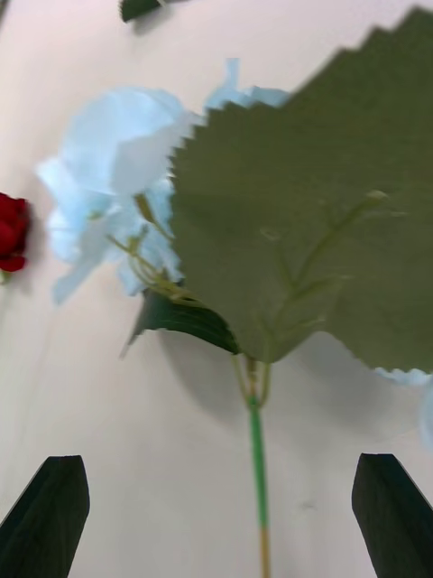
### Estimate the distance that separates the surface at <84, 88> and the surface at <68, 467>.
34 cm

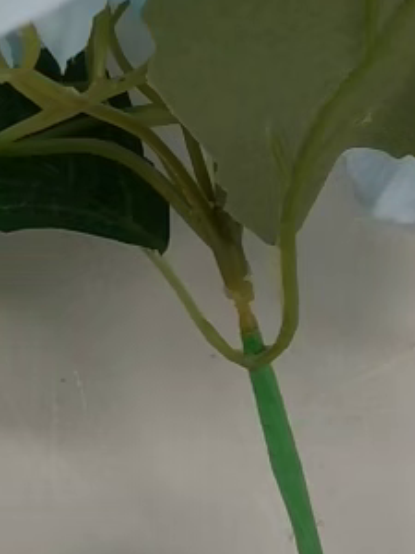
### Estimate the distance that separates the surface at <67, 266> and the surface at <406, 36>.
9 cm

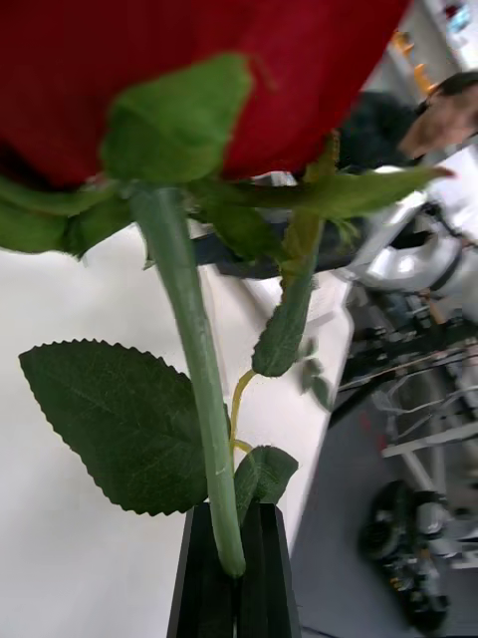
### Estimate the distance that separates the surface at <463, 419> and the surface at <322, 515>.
232 cm

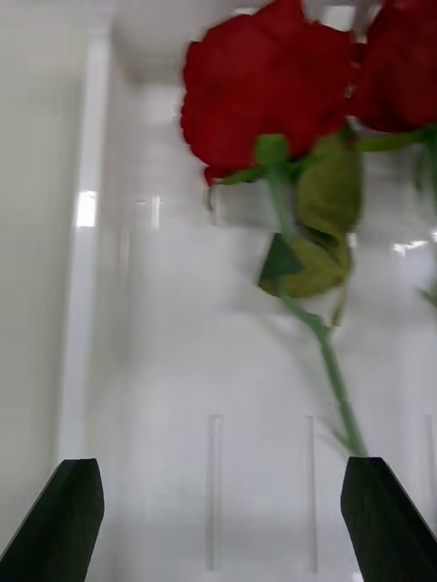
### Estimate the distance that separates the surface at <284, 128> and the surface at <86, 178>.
10 cm

